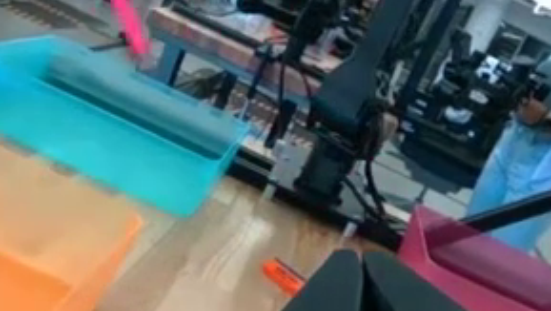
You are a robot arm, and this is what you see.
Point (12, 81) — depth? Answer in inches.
Depth: 23.4 inches.
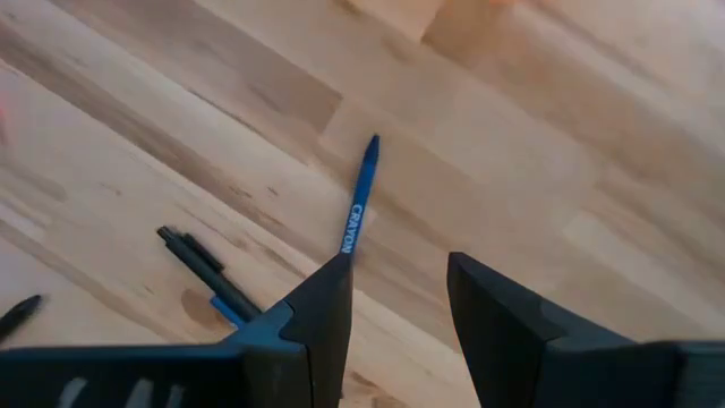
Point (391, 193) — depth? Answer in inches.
Depth: 8.0 inches.
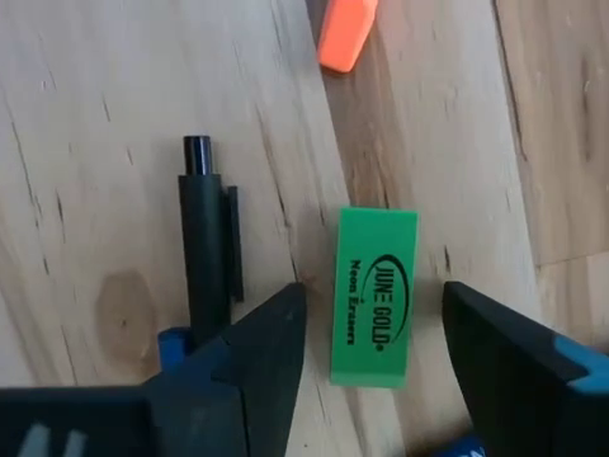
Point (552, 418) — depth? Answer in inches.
Depth: 2.3 inches.
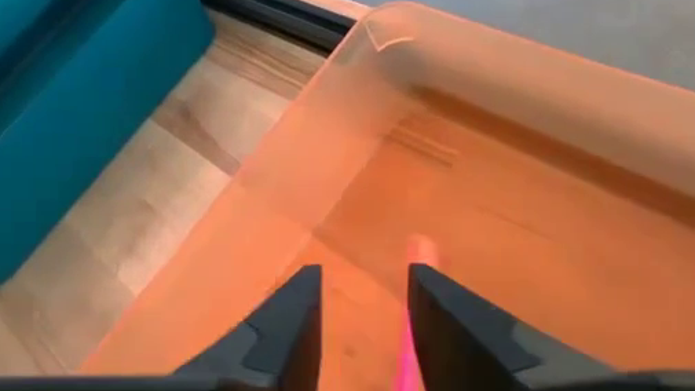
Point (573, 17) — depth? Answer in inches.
Depth: 52.2 inches.
